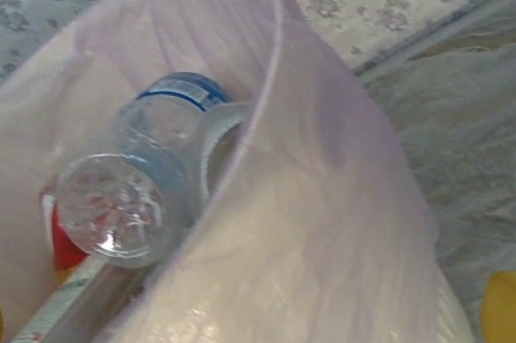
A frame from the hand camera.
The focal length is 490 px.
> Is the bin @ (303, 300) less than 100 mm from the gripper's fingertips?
yes
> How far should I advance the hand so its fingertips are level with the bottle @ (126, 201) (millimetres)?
103 mm
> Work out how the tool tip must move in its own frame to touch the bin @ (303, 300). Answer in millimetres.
19 mm right / 43 mm down / 40 mm forward
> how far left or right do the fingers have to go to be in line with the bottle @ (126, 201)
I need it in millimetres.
47 mm left
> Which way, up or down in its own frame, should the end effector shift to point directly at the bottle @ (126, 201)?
down
